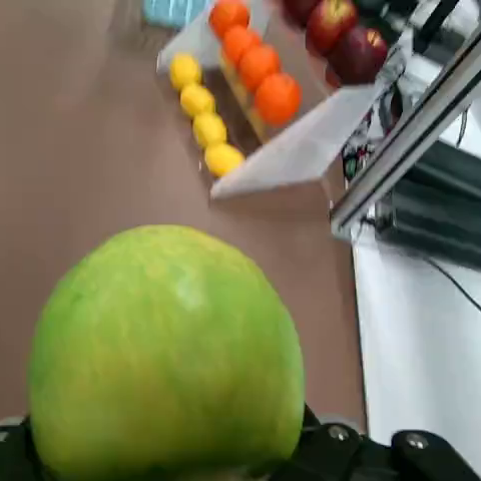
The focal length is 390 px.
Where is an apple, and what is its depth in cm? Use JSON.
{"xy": [357, 57], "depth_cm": 54.2}
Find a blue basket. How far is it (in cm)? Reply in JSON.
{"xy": [172, 14], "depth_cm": 86.8}
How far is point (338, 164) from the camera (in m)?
0.79
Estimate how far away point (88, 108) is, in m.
0.72
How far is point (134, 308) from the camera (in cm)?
8.4
